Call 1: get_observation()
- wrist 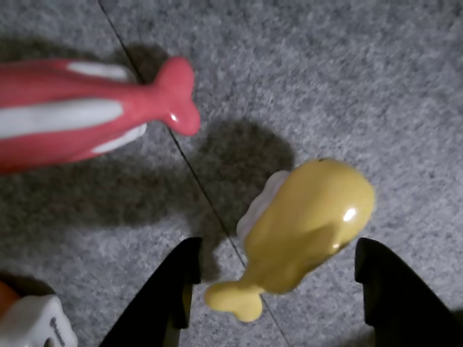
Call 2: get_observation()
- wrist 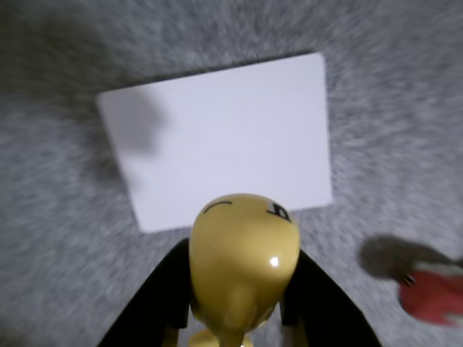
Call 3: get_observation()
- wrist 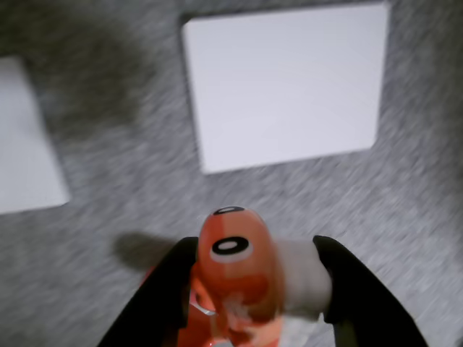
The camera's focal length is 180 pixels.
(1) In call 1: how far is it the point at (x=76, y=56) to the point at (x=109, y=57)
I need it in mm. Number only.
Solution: 21
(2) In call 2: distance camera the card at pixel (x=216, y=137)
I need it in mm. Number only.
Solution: 184
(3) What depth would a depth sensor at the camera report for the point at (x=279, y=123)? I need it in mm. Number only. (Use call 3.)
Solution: 160
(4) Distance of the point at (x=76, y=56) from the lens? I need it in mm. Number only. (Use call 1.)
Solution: 111
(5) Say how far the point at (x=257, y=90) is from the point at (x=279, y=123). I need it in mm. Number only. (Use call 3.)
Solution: 34
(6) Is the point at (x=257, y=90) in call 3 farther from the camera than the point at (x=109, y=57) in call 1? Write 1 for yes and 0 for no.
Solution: 1
